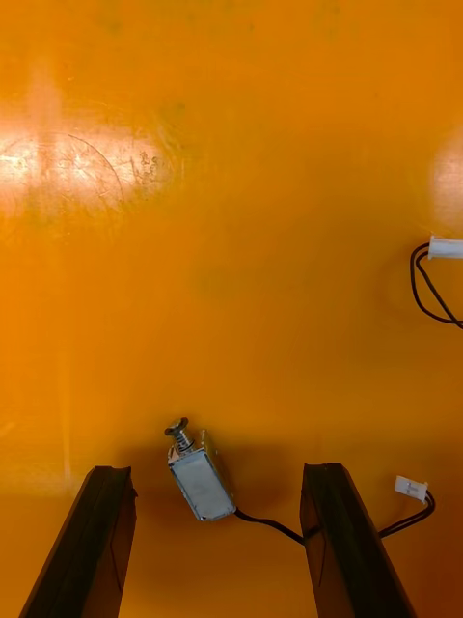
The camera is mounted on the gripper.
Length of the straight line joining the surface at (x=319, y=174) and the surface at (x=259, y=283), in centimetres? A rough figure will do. 3 cm
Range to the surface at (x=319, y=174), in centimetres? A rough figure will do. 9 cm
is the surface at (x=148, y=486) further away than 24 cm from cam no
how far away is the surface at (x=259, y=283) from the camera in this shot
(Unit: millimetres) 96 mm
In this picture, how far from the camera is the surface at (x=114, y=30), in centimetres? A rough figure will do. 8 cm
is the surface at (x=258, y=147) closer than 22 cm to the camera yes
